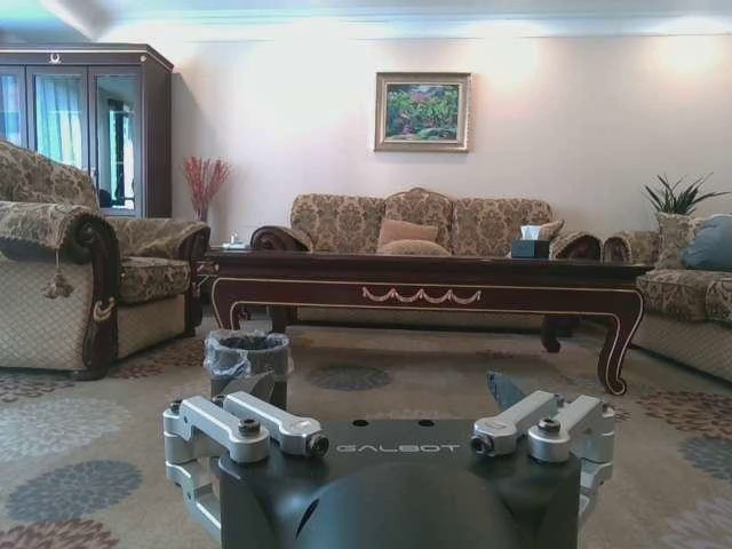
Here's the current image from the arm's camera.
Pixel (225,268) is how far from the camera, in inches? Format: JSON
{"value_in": 68.7}

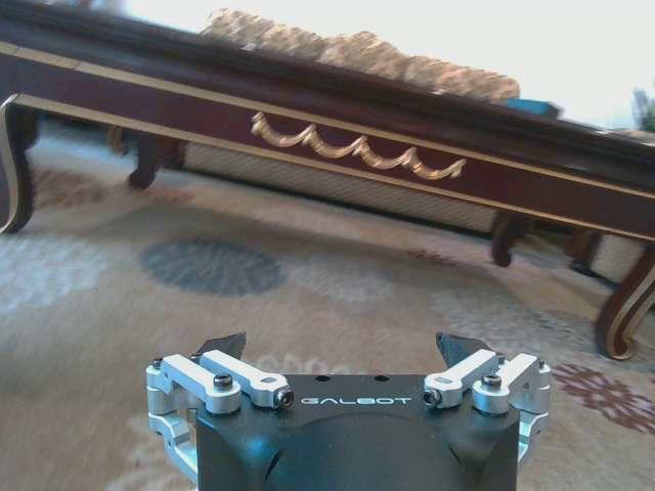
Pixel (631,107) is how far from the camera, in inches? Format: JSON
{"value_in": 110.1}

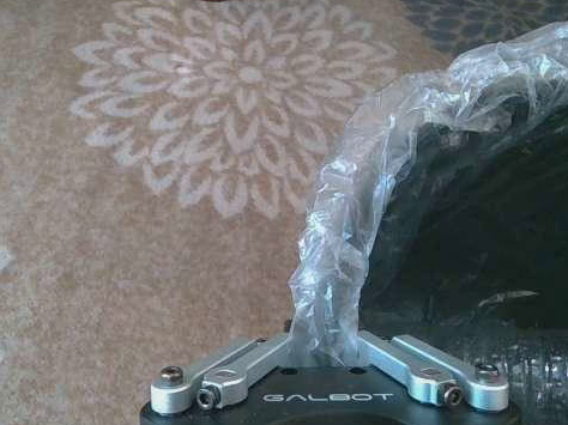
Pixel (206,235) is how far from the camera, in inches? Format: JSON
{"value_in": 20.6}

